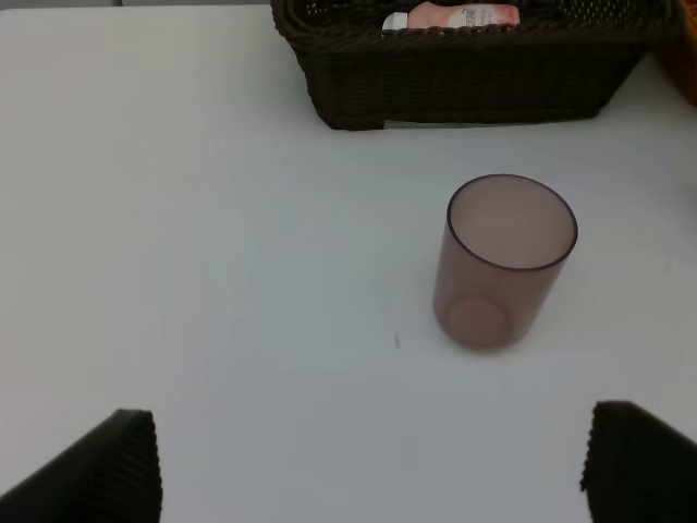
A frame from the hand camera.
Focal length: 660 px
Is the surface at <93, 246> less than 95 cm from the camera?
Yep
Is the surface at <471, 207> less than 22 cm from the camera?
Nope
Is the surface at <456, 57> less than 60 cm from the camera?
Yep
Is the surface at <106, 476> less than 20 cm from the camera?
Yep
